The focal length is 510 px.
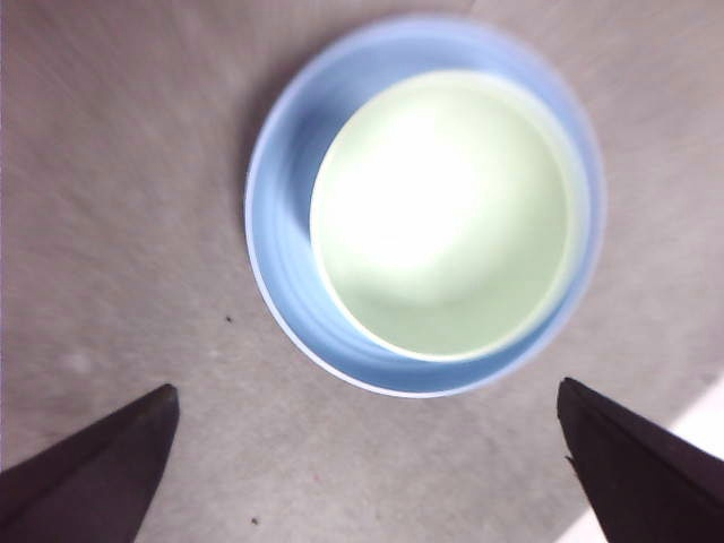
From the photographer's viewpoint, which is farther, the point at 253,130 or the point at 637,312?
the point at 637,312

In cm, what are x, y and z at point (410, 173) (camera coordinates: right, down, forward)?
(2.3, -5.7, 29.8)

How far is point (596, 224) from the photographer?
32.3 cm

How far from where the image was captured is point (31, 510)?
76mm

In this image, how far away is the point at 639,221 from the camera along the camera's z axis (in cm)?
33.1

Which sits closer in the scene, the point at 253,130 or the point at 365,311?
the point at 365,311

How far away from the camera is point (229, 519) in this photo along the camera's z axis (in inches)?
12.04

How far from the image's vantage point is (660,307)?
1.123ft

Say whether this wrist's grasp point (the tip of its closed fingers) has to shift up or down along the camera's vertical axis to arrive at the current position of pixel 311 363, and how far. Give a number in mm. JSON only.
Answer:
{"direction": "down", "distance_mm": 25}

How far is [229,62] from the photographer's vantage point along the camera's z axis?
27.5 cm

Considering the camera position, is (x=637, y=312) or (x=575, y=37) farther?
(x=637, y=312)

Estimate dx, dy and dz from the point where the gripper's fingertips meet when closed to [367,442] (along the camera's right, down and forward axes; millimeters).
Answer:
(-3, 76, 193)

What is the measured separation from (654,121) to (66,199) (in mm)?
346

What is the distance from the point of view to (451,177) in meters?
0.300

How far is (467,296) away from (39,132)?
0.789 feet

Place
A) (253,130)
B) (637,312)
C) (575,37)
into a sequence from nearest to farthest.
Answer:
1. (253,130)
2. (575,37)
3. (637,312)

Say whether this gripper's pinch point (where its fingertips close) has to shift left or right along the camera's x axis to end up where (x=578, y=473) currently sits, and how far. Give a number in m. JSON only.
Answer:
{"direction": "right", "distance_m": 0.044}

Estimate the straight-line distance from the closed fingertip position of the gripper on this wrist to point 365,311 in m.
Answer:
0.138

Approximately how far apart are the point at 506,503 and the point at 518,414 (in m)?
0.061

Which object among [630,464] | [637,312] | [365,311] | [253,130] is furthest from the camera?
[637,312]

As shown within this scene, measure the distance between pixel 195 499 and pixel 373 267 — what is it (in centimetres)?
17.1

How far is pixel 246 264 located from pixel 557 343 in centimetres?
20.2

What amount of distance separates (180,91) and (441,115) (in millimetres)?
138

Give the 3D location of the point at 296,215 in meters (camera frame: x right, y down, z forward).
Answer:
(-0.041, -0.031, 0.285)

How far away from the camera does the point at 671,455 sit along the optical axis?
0.085 m

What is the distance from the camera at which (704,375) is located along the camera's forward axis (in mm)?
356

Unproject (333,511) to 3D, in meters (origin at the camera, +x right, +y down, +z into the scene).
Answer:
(-0.023, 0.148, 0.317)
